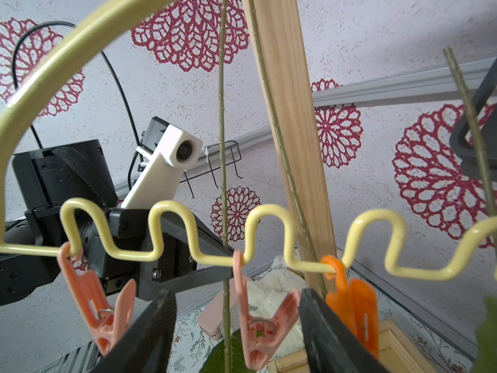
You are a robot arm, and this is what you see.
Distance from the end of the fingers to the pink clothespin at pixel (x=259, y=326), please. [millimeters] Reply in plain English.
Answer: The pink clothespin at pixel (x=259, y=326) lies roughly 35 mm from the fingertips.
